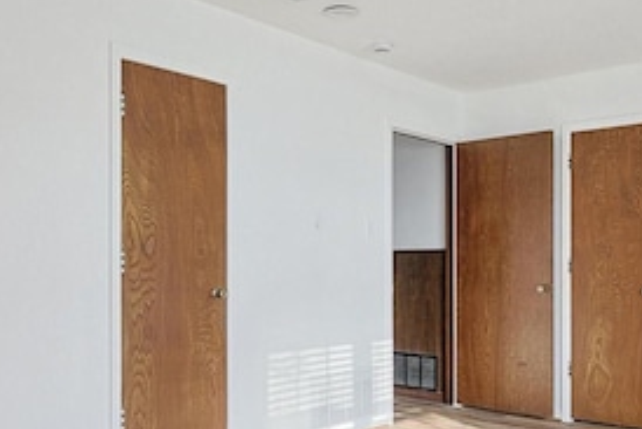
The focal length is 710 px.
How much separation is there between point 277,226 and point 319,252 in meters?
0.39

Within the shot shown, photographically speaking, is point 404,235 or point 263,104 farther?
point 404,235

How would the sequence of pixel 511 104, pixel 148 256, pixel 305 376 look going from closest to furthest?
pixel 148 256, pixel 305 376, pixel 511 104

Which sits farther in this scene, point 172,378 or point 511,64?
point 511,64

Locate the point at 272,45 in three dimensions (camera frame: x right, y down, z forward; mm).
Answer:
(-268, -997, 4369)

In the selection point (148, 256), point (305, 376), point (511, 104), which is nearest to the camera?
point (148, 256)

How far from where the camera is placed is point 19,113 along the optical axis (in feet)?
10.7

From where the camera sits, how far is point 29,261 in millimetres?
3257

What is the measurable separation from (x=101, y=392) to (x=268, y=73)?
202 cm

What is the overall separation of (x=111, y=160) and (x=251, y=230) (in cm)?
93

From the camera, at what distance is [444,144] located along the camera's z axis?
19.2 ft

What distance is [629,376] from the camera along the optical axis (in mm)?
4668

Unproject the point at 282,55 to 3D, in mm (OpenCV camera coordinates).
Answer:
(-216, -954, 4420)

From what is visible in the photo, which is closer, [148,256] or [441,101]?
[148,256]

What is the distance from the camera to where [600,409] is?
15.7ft

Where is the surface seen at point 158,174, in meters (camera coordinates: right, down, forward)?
(-0.81, -0.20, 3.75)

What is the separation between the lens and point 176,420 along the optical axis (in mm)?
3756

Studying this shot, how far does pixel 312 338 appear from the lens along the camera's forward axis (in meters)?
4.49

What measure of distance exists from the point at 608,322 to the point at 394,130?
206 cm

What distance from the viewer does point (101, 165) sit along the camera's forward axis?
11.6ft

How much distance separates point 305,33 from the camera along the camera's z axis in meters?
4.46

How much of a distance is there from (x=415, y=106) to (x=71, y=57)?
269 cm

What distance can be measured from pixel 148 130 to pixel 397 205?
2.99 meters
